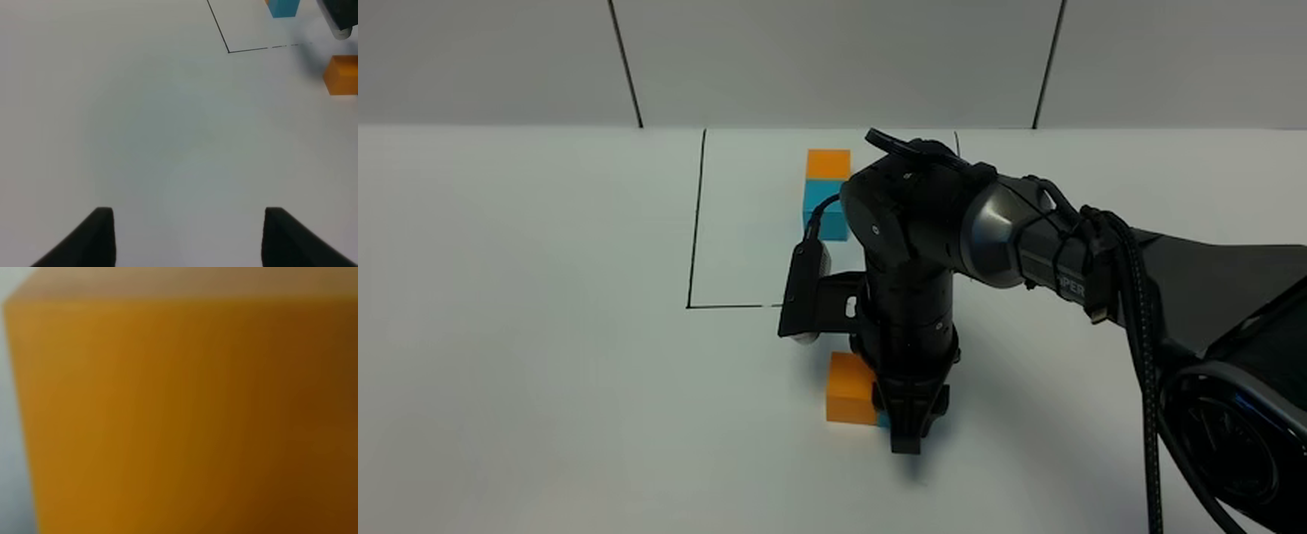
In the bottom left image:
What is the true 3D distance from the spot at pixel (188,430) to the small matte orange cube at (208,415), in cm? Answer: ~0.3cm.
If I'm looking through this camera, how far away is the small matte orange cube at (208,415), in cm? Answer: ~7.5cm.
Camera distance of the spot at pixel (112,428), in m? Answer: ~0.076m.
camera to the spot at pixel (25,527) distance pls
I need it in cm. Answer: ~12.3cm.
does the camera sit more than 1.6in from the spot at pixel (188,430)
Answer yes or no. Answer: Yes.
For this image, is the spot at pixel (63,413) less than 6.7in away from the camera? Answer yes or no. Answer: Yes.
